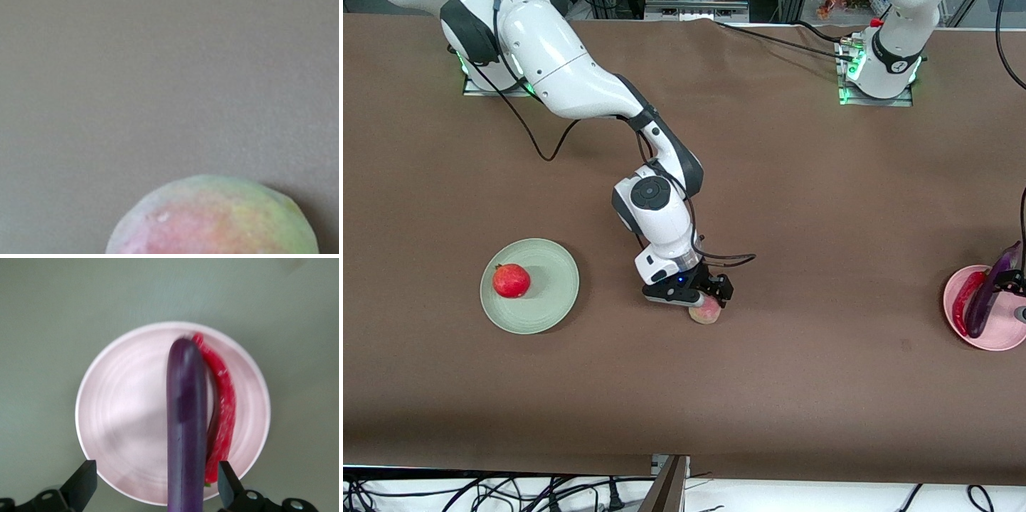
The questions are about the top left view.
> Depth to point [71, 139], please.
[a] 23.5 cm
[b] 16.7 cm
[a] 23.5 cm
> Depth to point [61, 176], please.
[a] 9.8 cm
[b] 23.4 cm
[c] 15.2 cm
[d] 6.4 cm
[b] 23.4 cm
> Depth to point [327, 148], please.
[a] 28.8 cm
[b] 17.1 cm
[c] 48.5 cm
[b] 17.1 cm
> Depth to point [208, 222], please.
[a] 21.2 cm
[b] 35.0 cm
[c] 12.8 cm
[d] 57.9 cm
[c] 12.8 cm
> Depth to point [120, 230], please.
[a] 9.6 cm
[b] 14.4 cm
[b] 14.4 cm
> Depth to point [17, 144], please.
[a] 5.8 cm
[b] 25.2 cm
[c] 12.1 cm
[b] 25.2 cm
